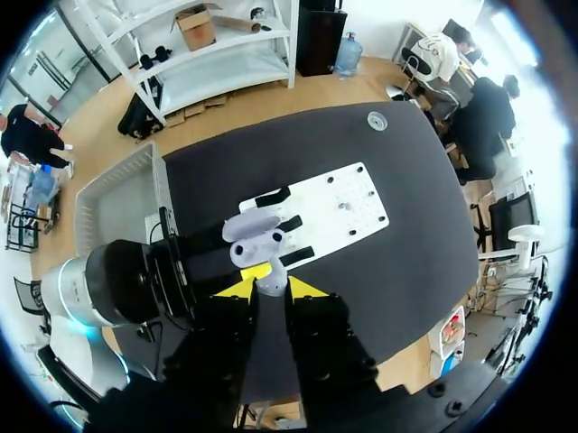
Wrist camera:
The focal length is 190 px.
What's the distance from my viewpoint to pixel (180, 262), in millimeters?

In camera coordinates, pixel (180, 262) has a depth of 165 mm.

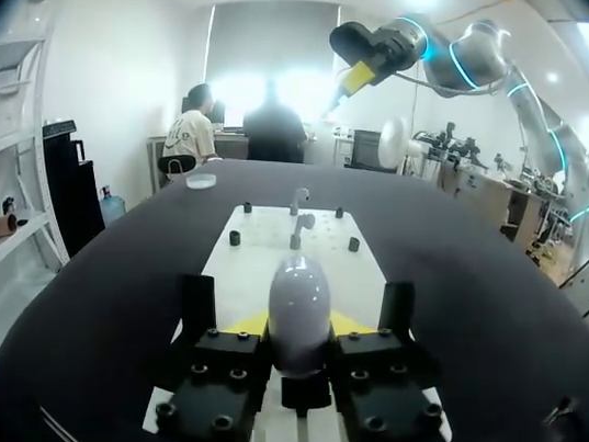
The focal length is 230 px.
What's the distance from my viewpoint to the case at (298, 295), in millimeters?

In camera coordinates, the case at (298, 295) has a depth of 79 mm.

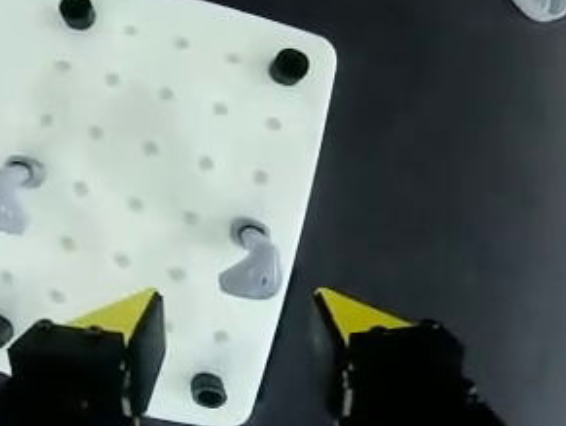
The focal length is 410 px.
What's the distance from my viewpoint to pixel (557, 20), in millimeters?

In camera coordinates, pixel (557, 20) has a depth of 204 mm.

